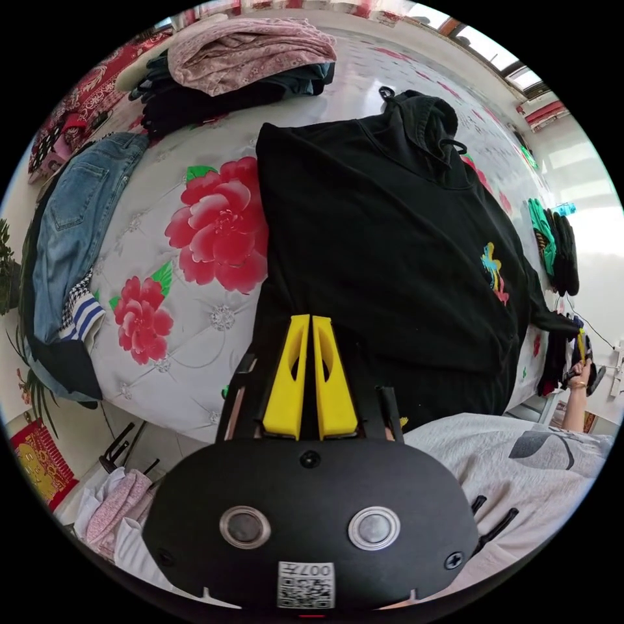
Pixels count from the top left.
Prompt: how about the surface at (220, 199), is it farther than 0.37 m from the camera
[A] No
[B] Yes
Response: A

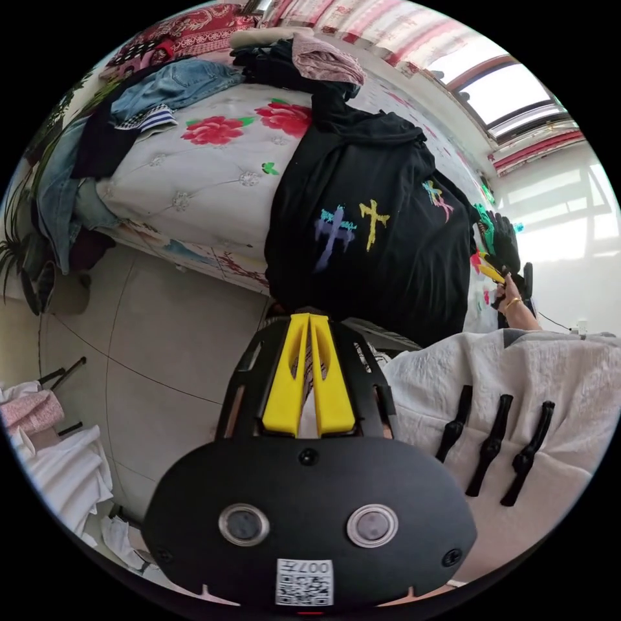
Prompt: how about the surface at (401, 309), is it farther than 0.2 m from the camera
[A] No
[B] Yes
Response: B

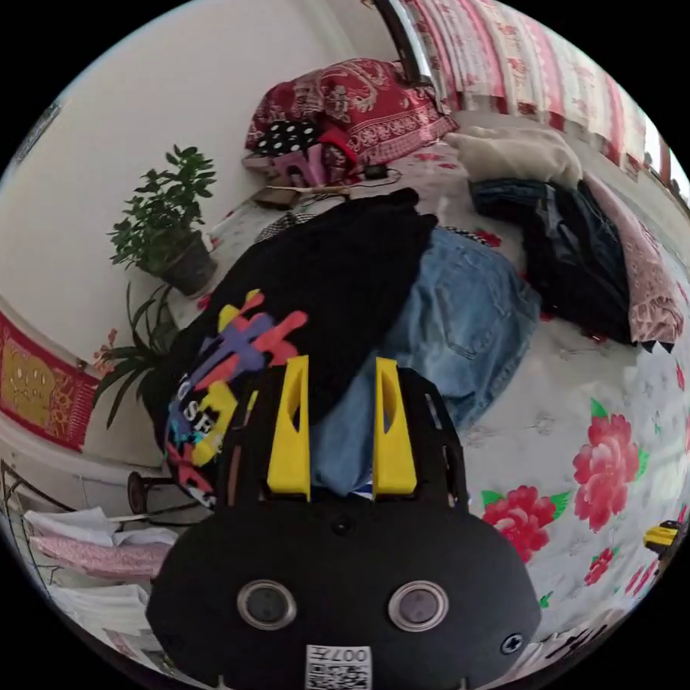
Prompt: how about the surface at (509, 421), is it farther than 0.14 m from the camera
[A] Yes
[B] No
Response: A

